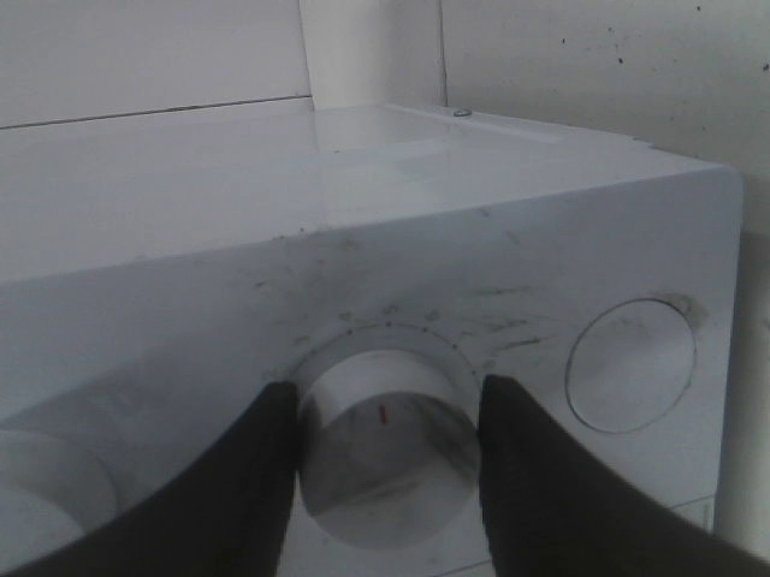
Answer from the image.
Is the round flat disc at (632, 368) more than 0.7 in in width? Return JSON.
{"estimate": true}
